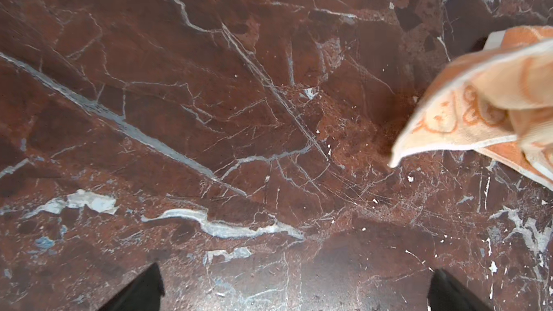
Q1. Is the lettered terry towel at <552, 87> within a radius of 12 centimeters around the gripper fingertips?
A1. No

